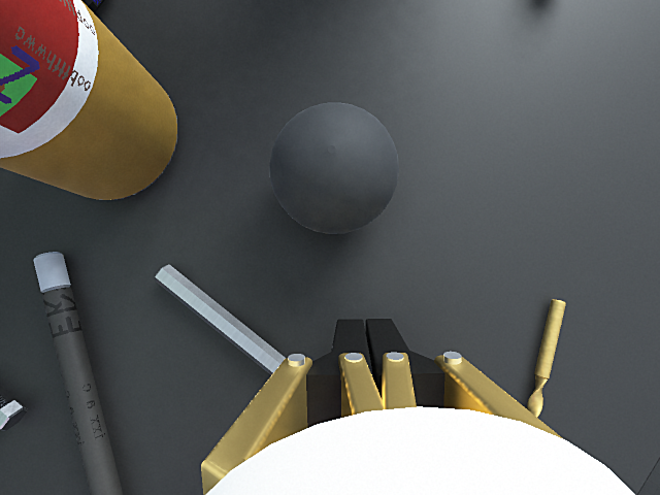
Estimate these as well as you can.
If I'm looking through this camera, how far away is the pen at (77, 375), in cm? 15.3 centimetres
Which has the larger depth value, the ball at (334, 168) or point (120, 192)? point (120, 192)
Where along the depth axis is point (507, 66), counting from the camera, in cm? 16.6 centimetres
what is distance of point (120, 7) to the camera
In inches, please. 6.9 inches
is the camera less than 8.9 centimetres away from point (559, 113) no
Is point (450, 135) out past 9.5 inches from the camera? no
